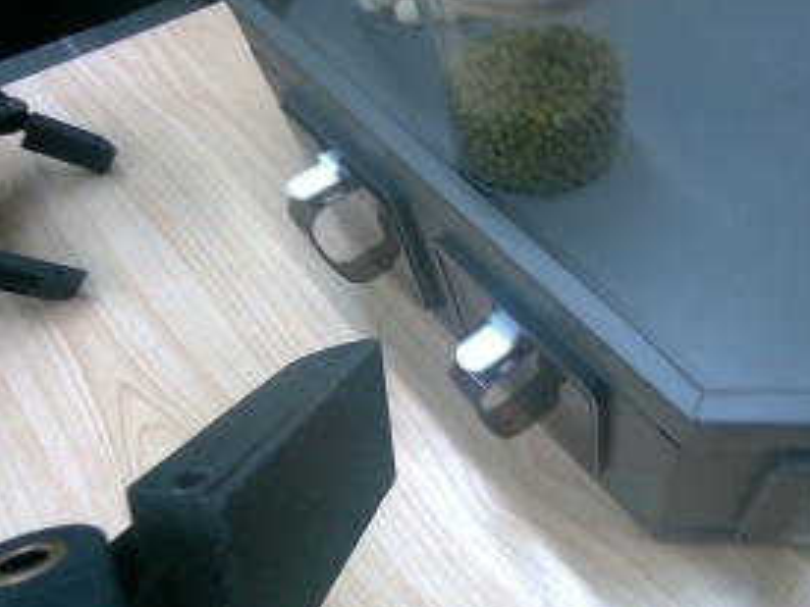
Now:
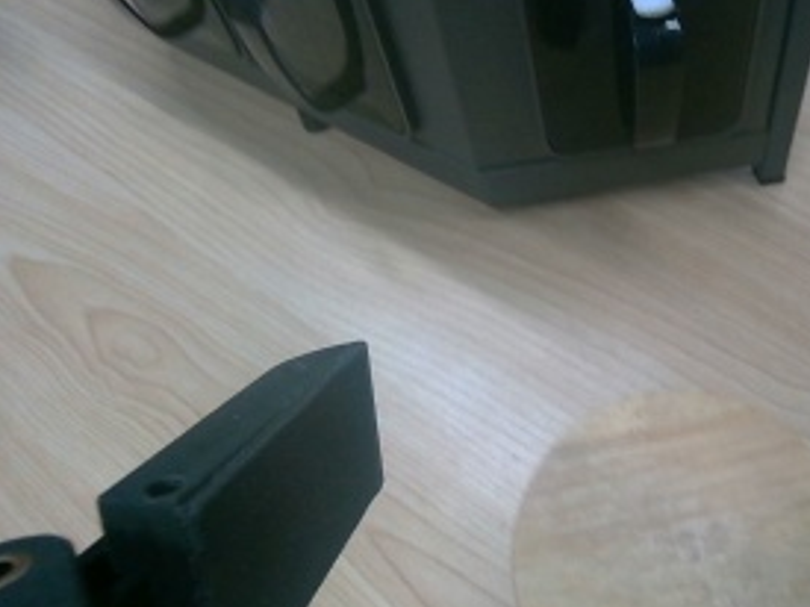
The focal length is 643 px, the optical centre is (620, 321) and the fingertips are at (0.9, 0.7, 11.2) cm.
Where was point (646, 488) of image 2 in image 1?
out of view
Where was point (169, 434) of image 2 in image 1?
out of view
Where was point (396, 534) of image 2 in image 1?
out of view
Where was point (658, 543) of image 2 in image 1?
out of view
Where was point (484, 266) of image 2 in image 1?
out of view
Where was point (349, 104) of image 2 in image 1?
[541, 419]
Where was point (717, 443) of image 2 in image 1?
out of view
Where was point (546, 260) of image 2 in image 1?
out of view
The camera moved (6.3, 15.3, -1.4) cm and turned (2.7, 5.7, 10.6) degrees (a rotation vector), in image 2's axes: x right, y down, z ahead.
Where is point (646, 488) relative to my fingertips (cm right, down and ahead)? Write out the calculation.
Same point in image 1: out of view, so can't triangulate
Depth ≈ 12.5 cm
Right of the camera = (x − centre x) × depth / focal length = (646 − 620) × 12.5 / 643 = 0.5 cm
Down from the camera = (y − centre y) × depth / focal length = (488 − 321) × 12.5 / 643 = 3.2 cm
From the fingertips = (right, down, depth) − fingertips = (0.5, 3.2, 12.5) − (0.9, 0.7, 11.2) = (-0.4, 2.5, 1.3) cm
Between the fingers? no
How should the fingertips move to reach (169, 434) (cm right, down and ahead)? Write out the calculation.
Same point in image 1: out of view, so can't triangulate
Depth ≈ 22.8 cm
Right of the camera ≈ -16.2 cm
Down from the camera ≈ 4.1 cm
From the fingertips = (right, down, depth) − fingertips = (-16.2, 4.1, 22.8) − (0.9, 0.7, 11.2) = (-17.1, 3.4, 11.6) cm
Between the fingers? no
